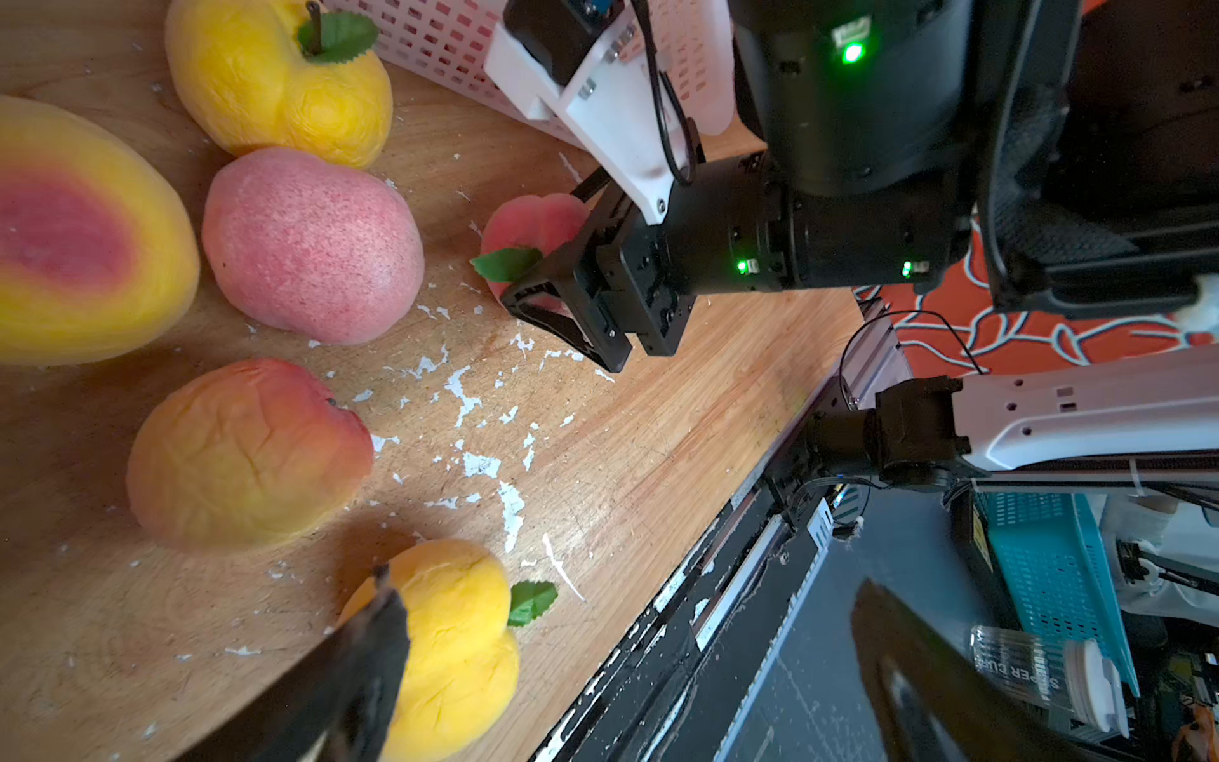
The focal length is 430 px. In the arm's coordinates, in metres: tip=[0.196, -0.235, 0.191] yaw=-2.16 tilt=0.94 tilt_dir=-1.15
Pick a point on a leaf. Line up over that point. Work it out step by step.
Leaf: at (349, 30)
Spot straight below the gripper: (460, 558)
Gap right in the picture: about -0.073 m
Gap up in the picture: about 0.195 m
Picture right, in the arm's axes = (cos(yaw), sin(yaw)) = (cos(-2.16), sin(-2.16)) = (-0.556, -0.831)
Picture up, in the arm's axes = (-sin(yaw), cos(yaw)) = (0.831, -0.556)
Move = gap right * picture right + gap up * picture up = -0.073 * (-0.556, -0.831) + 0.195 * (0.831, -0.556) = (0.203, -0.048) m
Target = tip + move = (0.196, -0.235) + (0.203, -0.048) = (0.399, -0.283) m
Length of the move = sqrt(0.203^2 + (-0.048)^2) = 0.209 m
Already lined up (within 0.02 m)? 0.209 >= 0.02, so no
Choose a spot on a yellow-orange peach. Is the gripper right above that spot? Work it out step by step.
Yellow-orange peach: at (247, 458)
Spot straight below the gripper: (460, 558)
Gap right in the picture: about -0.077 m
Gap up in the picture: about 0.035 m
Picture right, in the arm's axes = (cos(yaw), sin(yaw)) = (cos(-2.16), sin(-2.16)) = (-0.556, -0.831)
Picture up, in the arm's axes = (-sin(yaw), cos(yaw)) = (0.831, -0.556)
Move = gap right * picture right + gap up * picture up = -0.077 * (-0.556, -0.831) + 0.035 * (0.831, -0.556) = (0.072, 0.045) m
Target = tip + move = (0.196, -0.235) + (0.072, 0.045) = (0.268, -0.190) m
Length of the move = sqrt(0.072^2 + 0.045^2) = 0.085 m
Lined up (within 0.02 m)? 0.085 >= 0.02, so no
